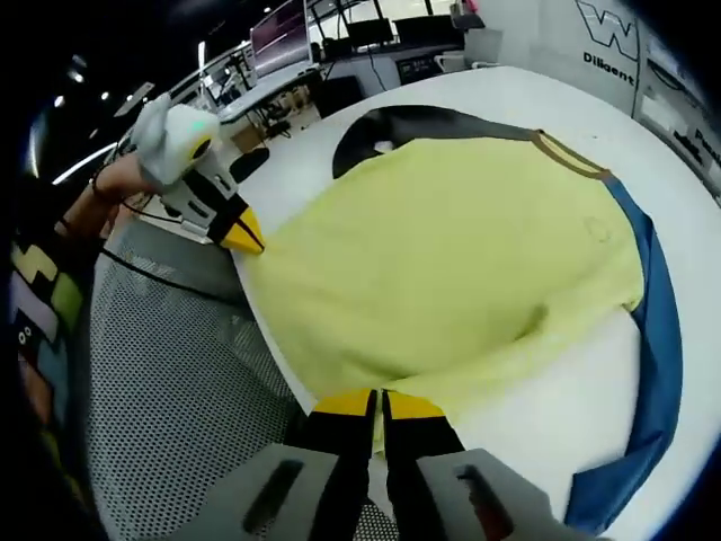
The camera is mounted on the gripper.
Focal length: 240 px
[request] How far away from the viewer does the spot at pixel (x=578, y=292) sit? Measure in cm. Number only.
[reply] 13.4
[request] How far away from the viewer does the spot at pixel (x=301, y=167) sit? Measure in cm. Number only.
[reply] 32.2
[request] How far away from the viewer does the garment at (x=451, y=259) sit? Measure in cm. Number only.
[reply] 17.8
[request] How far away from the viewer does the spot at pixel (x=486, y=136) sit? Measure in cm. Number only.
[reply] 25.6
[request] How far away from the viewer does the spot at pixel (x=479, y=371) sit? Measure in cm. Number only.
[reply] 13.1
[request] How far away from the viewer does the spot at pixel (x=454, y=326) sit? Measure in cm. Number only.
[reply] 15.2
